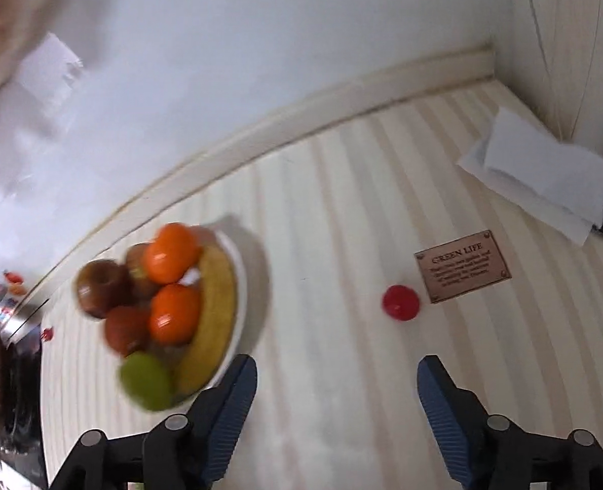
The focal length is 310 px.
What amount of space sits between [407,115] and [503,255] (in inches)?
8.15

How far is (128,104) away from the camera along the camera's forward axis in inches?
12.17

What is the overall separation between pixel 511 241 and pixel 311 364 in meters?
0.207

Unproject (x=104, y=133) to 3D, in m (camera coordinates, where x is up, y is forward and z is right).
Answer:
(0.151, 0.330, -0.258)

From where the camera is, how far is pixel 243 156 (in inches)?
16.05

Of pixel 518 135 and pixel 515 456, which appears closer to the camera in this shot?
pixel 515 456

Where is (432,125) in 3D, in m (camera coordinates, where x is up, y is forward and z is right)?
(0.142, 0.320, 0.146)

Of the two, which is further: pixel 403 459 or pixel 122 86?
pixel 122 86

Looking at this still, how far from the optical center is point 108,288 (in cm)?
28.0

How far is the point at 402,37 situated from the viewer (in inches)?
11.60

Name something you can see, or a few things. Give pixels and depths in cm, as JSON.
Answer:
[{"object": "small red fruit", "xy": [401, 302], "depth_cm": 22.9}, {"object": "small brown plaque", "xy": [462, 272], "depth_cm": 23.7}]

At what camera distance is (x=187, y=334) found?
0.918 ft

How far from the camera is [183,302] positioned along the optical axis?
0.927 feet

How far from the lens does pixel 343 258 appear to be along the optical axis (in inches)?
11.44

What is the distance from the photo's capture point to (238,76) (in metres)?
0.320

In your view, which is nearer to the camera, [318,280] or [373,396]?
[373,396]

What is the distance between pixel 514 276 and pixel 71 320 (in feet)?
2.269

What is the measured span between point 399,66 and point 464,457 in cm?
39.6
